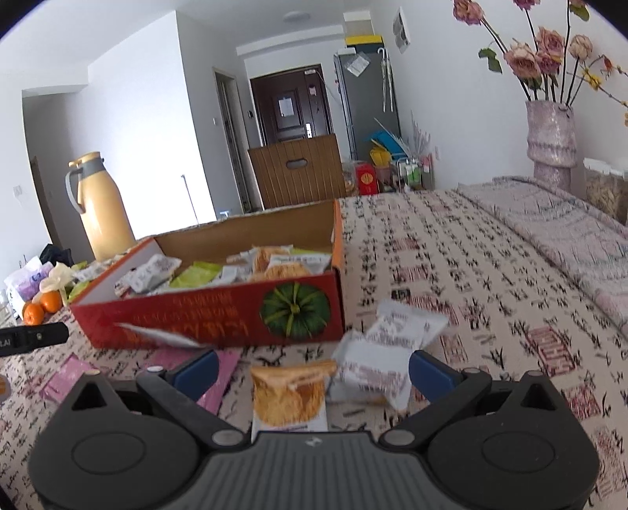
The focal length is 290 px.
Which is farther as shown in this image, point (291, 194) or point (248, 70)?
point (248, 70)

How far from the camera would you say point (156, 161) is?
8.244ft

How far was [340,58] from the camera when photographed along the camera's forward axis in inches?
91.14

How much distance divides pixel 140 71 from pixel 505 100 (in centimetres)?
319.5

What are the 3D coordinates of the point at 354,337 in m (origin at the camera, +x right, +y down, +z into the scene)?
(0.028, 0.039, 0.208)

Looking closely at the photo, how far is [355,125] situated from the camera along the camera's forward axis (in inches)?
105.50

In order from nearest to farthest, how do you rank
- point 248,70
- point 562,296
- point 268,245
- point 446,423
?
point 446,423 < point 562,296 < point 268,245 < point 248,70

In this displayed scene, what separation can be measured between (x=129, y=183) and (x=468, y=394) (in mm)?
3494

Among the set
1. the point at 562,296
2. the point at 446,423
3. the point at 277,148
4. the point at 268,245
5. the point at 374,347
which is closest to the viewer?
the point at 446,423

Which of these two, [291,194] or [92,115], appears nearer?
[291,194]

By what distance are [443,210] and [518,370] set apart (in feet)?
1.354

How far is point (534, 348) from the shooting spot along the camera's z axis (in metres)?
0.186

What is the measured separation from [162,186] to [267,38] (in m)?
2.903

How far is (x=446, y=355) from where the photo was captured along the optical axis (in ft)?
0.685

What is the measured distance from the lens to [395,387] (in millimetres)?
169

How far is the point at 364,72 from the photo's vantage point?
2364mm

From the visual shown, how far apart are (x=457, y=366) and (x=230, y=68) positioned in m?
4.512

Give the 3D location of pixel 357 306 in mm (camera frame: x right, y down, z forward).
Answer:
(42, 23, 292)

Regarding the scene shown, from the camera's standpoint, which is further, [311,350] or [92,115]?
[92,115]

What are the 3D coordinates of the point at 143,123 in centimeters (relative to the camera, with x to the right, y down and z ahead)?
(-177.2, -165.5, 229.9)

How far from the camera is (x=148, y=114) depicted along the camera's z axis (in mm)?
2253

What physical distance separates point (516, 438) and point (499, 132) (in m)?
1.195

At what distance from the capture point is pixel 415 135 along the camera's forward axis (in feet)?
6.786
